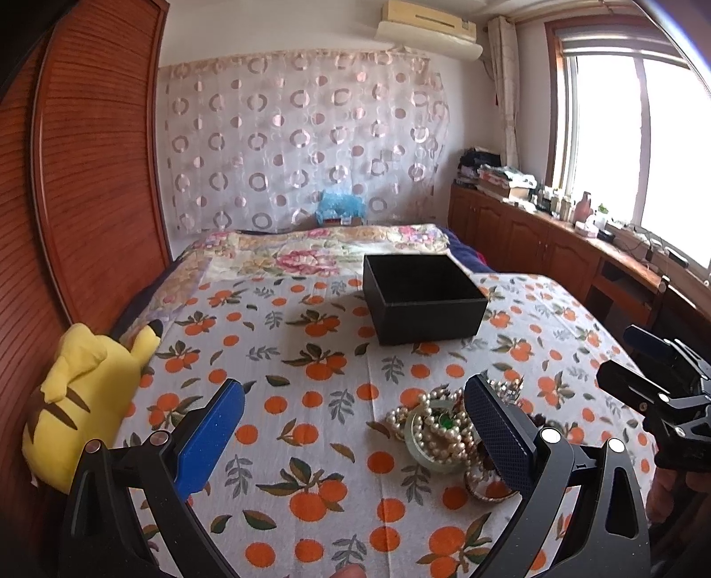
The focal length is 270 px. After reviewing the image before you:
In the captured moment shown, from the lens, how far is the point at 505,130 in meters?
1.605

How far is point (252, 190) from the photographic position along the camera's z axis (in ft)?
6.121

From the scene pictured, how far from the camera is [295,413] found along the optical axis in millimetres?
226

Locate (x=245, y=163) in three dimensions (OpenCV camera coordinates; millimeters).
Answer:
(-826, -1040, 1743)

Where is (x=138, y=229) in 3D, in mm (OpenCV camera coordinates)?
(-889, -301, 830)

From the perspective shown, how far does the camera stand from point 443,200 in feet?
7.173

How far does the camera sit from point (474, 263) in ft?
4.016

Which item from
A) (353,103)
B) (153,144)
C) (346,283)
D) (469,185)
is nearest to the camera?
(346,283)

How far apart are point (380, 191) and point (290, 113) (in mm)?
957

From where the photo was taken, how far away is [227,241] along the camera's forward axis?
1279 millimetres

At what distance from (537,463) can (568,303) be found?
0.487 meters

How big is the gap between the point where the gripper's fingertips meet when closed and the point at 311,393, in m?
0.133

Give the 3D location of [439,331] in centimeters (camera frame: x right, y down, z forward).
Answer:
(9.7, 3.3, 30.2)

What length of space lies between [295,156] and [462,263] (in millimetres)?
1449

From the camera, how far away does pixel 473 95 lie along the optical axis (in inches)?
67.06

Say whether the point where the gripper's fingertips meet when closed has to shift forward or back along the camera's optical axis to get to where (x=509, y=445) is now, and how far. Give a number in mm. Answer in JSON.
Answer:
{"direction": "back", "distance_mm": 64}

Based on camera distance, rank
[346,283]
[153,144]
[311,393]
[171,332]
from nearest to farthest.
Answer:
[311,393] < [171,332] < [346,283] < [153,144]

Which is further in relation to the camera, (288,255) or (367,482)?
(288,255)

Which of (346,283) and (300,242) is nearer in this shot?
(346,283)

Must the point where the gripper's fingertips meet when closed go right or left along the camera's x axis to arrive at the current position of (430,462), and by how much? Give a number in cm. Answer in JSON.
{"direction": "right", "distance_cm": 5.8}

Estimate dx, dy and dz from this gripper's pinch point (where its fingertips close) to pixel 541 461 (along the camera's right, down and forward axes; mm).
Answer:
(53, 10, -76)

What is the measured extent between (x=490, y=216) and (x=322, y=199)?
1.285 metres

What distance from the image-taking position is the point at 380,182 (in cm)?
203.6

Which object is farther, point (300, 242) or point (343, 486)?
point (300, 242)

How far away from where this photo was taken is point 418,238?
145.0 cm

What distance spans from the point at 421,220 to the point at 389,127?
832mm

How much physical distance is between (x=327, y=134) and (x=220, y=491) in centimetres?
215.1
